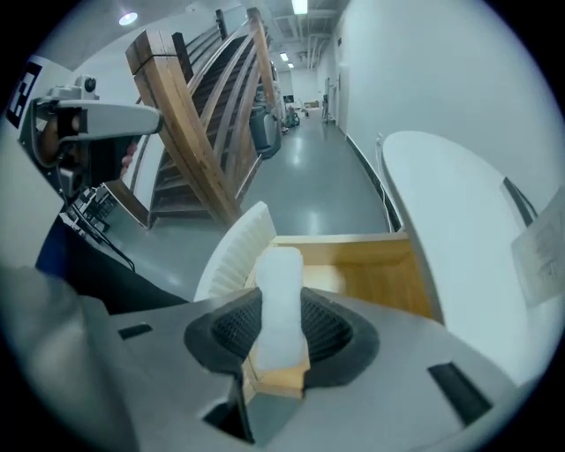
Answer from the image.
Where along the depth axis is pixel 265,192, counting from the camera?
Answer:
Approx. 52.6 inches.
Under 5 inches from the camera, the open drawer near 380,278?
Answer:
No.
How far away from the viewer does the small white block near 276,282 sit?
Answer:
Approx. 4.2 inches.
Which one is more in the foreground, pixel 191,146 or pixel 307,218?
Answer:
Pixel 191,146.
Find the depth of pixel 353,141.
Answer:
Approx. 66.7 inches.
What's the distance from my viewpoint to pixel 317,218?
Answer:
Approx. 41.3 inches.
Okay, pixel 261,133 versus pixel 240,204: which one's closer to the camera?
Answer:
Pixel 240,204.
